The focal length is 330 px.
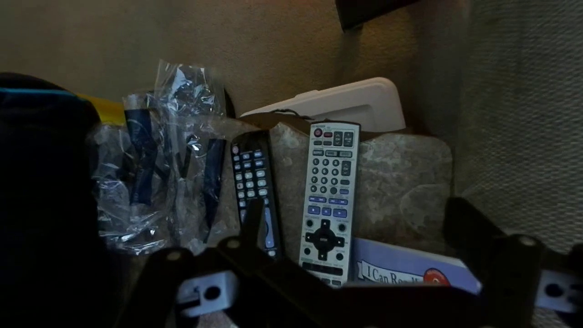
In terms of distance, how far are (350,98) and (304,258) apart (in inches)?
19.37

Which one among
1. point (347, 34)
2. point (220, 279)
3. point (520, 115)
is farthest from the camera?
point (347, 34)

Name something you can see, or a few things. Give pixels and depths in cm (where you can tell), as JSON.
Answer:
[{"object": "book", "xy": [410, 266]}, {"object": "white case", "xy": [355, 102], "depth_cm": 74.1}, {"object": "grey remote control", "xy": [329, 195], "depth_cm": 32.6}, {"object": "black remote", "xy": [255, 191], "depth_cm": 34.9}, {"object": "cluttered table", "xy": [401, 187], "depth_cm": 32.4}]

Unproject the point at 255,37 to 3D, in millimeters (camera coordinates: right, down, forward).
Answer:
(-116, -397, 1023)

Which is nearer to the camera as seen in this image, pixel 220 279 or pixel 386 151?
pixel 220 279

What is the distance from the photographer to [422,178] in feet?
1.032

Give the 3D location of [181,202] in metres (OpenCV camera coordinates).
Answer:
(-0.122, 0.040, 0.364)

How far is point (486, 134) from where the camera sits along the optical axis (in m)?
0.217

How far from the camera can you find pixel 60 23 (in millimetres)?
1341

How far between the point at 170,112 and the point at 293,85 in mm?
661

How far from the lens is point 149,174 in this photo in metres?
0.384

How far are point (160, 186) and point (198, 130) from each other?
8.0 cm

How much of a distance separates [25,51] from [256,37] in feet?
3.637

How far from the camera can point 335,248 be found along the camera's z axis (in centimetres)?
32.3

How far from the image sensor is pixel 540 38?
0.183 m

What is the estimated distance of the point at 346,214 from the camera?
1.052 ft

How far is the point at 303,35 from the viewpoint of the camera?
963 millimetres

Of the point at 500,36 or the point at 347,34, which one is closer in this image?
the point at 500,36
